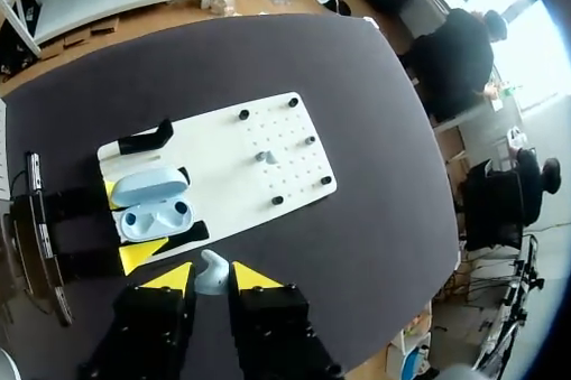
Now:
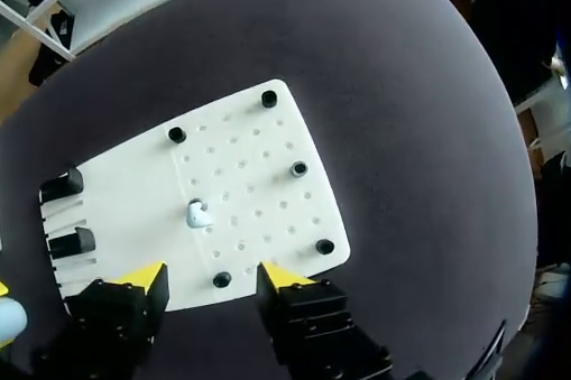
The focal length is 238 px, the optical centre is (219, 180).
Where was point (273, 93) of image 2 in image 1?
[296, 99]
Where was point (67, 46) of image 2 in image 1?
[32, 34]
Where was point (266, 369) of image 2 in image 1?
[302, 269]
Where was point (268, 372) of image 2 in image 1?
[304, 271]
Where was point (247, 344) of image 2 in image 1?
[290, 249]
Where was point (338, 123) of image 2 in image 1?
[324, 120]
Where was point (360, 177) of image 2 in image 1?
[336, 148]
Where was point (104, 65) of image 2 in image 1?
[165, 55]
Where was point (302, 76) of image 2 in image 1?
[308, 93]
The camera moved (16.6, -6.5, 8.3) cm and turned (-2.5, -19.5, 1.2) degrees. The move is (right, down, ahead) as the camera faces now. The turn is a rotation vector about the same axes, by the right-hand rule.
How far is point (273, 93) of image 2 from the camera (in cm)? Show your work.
Same point in image 1: (296, 99)
Lens distortion: too large to triangulate
Estimated depth ≈ 17.7 cm
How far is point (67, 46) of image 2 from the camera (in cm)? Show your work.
Same point in image 1: (32, 34)
Lens distortion: too large to triangulate
Estimated depth ≈ 112.6 cm
